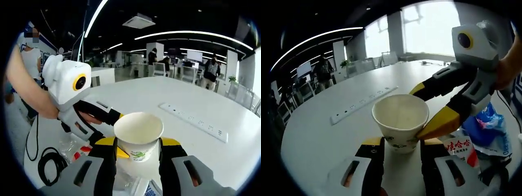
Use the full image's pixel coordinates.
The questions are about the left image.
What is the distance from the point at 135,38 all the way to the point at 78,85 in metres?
5.516

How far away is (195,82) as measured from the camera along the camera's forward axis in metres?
2.164

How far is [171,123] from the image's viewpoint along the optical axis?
0.762ft

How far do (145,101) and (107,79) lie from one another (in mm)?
1751

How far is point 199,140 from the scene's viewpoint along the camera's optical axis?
16.0cm

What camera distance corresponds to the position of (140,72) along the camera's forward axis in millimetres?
4272

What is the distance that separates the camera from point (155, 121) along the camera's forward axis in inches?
5.00

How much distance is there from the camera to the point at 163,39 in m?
4.104

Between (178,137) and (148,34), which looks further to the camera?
(148,34)

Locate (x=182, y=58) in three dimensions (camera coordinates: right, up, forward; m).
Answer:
(1.802, 1.613, 2.724)

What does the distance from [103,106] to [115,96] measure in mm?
260

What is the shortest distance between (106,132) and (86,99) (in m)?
0.105

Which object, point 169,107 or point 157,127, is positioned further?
point 169,107

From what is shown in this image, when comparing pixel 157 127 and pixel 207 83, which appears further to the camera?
pixel 207 83

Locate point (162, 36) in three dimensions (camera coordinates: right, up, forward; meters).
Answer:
(1.580, 3.783, 3.977)

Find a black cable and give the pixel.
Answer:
[47, 164]

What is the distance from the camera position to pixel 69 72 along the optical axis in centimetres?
8.1

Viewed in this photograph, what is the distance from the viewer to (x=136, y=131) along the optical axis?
0.117 m
